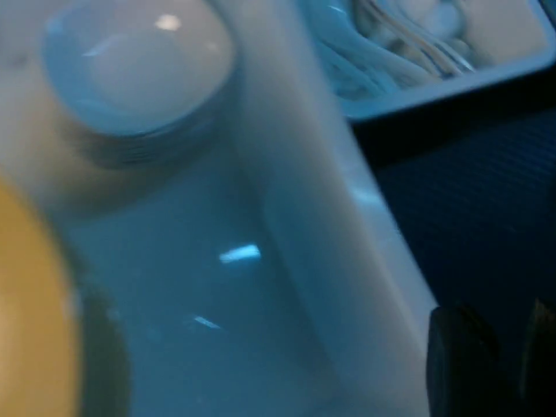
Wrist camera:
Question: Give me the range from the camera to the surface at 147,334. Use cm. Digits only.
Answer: 39.0

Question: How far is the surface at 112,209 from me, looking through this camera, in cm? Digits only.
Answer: 41.9

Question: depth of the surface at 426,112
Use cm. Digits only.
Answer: 48.6

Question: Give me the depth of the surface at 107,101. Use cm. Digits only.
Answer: 34.9

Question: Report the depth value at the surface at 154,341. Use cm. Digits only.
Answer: 38.9

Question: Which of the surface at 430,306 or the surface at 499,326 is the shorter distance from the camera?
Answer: surface at 430,306

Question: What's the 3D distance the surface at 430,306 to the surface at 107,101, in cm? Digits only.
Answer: 23.9

